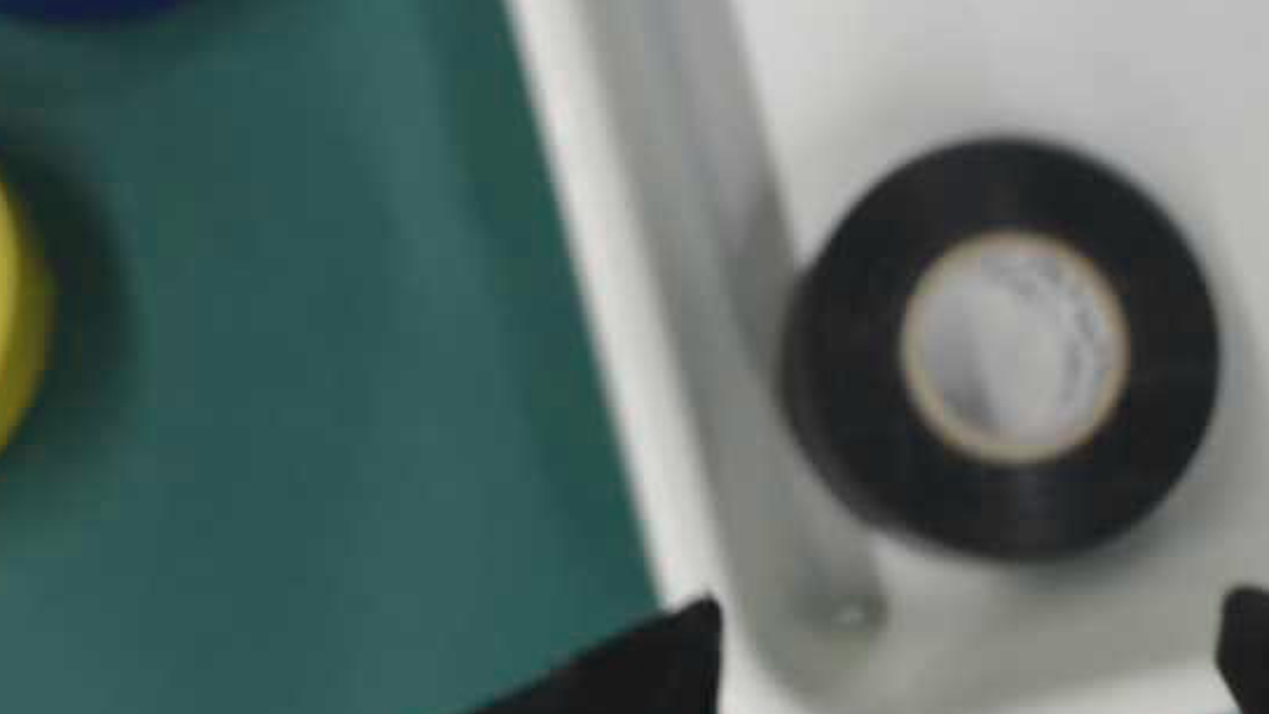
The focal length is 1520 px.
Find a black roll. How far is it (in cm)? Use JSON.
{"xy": [1000, 347], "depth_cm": 26.0}
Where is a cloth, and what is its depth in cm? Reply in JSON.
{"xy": [324, 464], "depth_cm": 25.6}
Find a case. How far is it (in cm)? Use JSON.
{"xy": [652, 347], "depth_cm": 21.9}
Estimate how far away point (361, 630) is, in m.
0.256
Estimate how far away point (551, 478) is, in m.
0.261
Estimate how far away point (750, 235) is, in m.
0.264
